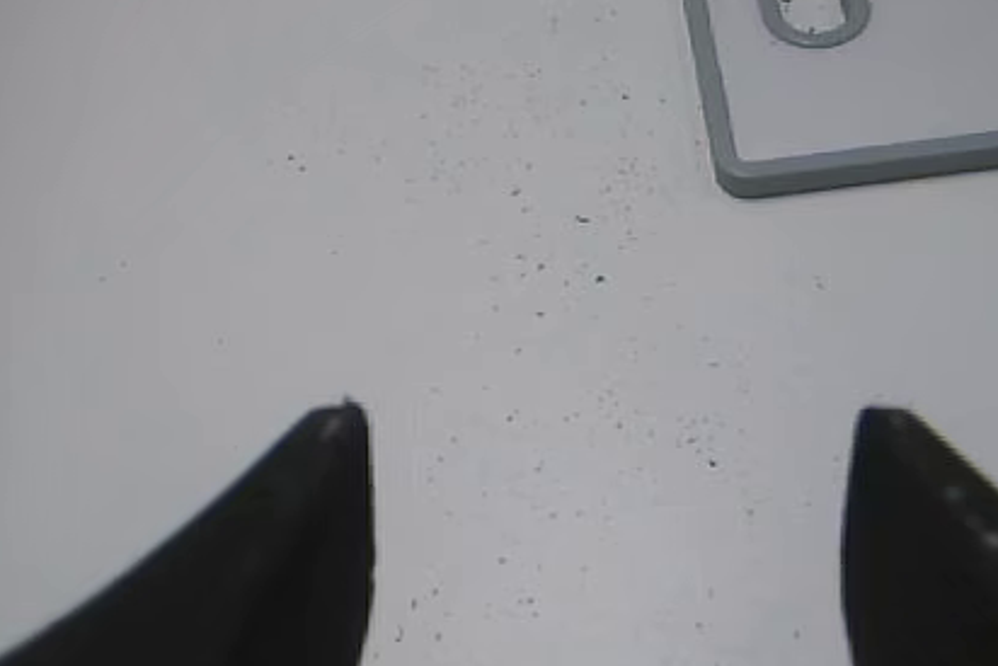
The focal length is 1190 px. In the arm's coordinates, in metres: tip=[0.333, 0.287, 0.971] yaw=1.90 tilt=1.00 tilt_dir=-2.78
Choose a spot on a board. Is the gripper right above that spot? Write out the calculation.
Board: at (895, 98)
Spot straight below the gripper: below the picture
Offset right in the picture ~ 0.094 m
Offset up in the picture ~ 0.228 m
Picture right, in the arm's axes = (cos(yaw), sin(yaw)) = (cos(1.90), sin(1.90)) = (-0.323, 0.946)
Picture up, in the arm's axes = (-sin(yaw), cos(yaw)) = (-0.946, -0.323)
Move = offset right * picture right + offset up * picture up = 0.094 * (-0.323, 0.946) + 0.228 * (-0.946, -0.323) = (-0.246, 0.015) m
New position = tip + move = (0.333, 0.287) + (-0.246, 0.015) = (0.087, 0.302) m
Distance to move = sqrt((-0.246)**2 + 0.015**2) = 0.246 m
Lined up (within 0.02 m)? 0.246 >= 0.02, so no
